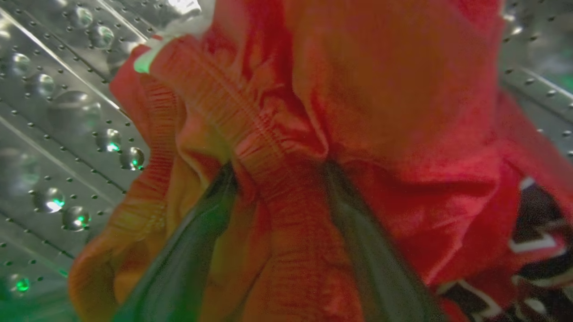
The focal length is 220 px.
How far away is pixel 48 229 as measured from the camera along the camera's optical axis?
0.610 ft

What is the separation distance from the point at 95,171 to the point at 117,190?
0.027 meters

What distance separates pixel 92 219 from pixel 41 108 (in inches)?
4.45

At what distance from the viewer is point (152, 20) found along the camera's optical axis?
0.733ft

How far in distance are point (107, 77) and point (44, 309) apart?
224 millimetres

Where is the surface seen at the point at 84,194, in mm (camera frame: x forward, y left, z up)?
(197, 185, -36)

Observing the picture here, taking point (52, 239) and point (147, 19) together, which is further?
point (147, 19)

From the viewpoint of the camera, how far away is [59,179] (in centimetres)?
19.2

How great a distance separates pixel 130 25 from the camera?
218mm

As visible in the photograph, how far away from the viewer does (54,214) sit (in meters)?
0.188

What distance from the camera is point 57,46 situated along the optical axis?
0.198 meters

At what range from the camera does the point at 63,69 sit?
0.199 m

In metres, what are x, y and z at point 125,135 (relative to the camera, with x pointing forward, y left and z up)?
(0.212, 0.155, 0.019)

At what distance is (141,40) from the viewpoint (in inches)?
8.70

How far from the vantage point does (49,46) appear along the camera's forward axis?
19.6cm

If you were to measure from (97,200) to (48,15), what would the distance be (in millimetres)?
184

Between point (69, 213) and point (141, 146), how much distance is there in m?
0.086

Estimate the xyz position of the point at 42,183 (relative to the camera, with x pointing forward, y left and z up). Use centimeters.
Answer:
(18.7, 21.7, -2.6)

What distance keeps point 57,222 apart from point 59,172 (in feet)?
0.147
